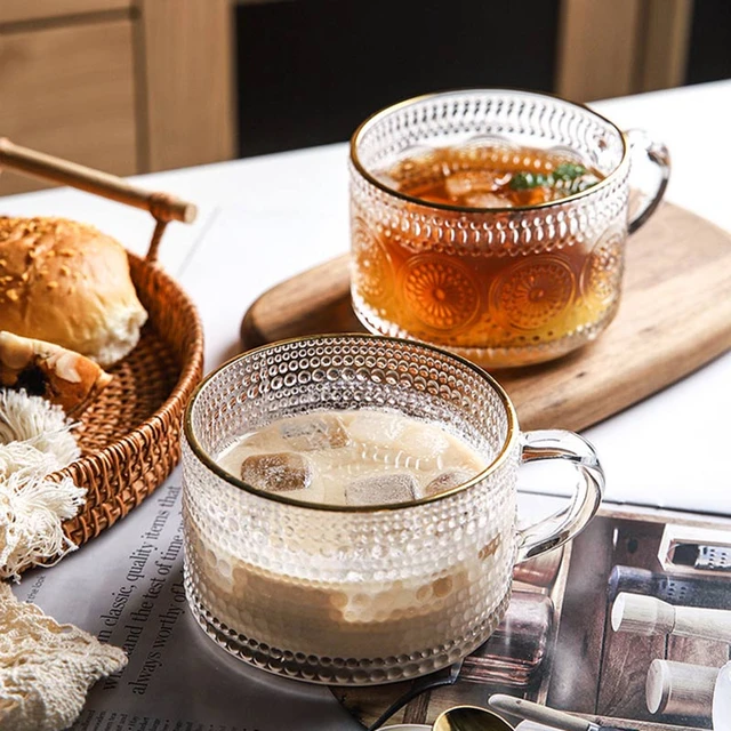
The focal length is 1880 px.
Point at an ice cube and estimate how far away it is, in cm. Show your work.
Pixel: (276, 472)
Opposite edges: (241, 471), (311, 473)
Size in pixels = sqrt((311 - 241)^2 + (473 - 471)^2) = 70 px
Real size ≈ 2.2 cm
Depth = focal length * real size / size in pixels = 1880 * 2.2 / 70 = 59.1 cm
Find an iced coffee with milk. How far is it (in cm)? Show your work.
Pixel: (353, 594)
Opposite edges: (193, 532), (511, 551)
Size in pixels = sqrt((511 - 193)^2 + (551 - 532)^2) = 319 px
Real size ≈ 9.8 cm
Depth = focal length * real size / size in pixels = 1880 * 9.8 / 319 = 57.8 cm
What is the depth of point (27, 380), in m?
0.694
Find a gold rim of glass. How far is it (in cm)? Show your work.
Pixel: (350, 508)
Opposite edges: (183, 431), (516, 424)
Size in pixels = sqrt((516 - 183)^2 + (431 - 424)^2) = 333 px
Real size ≈ 10.1 cm
Depth = focal length * real size / size in pixels = 1880 * 10.1 / 333 = 57.0 cm
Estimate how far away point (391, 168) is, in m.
0.779
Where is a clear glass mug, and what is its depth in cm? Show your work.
Pixel: (364, 551)
Opposite edges: (186, 547), (601, 475)
Size in pixels = sqrt((601 - 186)^2 + (547 - 475)^2) = 421 px
Real size ≈ 12.8 cm
Depth = focal length * real size / size in pixels = 1880 * 12.8 / 421 = 57.2 cm
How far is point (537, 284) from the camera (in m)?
0.716
